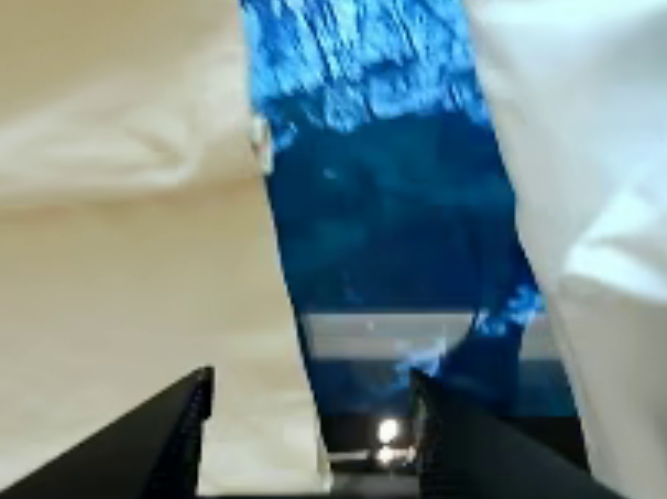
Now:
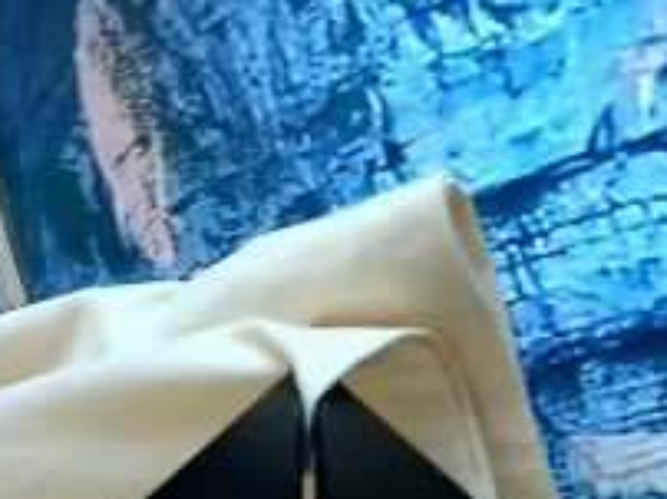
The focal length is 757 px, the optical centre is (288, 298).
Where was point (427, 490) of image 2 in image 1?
on the gripper
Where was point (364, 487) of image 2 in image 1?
on the gripper
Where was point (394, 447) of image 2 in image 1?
on the gripper
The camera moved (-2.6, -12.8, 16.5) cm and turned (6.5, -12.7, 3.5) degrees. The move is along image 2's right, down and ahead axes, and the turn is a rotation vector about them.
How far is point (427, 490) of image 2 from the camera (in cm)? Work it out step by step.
Same point in image 1: it moves with the camera, so can't triangulate
Estimated depth ≈ 10.9 cm
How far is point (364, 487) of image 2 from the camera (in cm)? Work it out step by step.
Same point in image 1: it moves with the camera, so can't triangulate
Estimated depth ≈ 11.2 cm
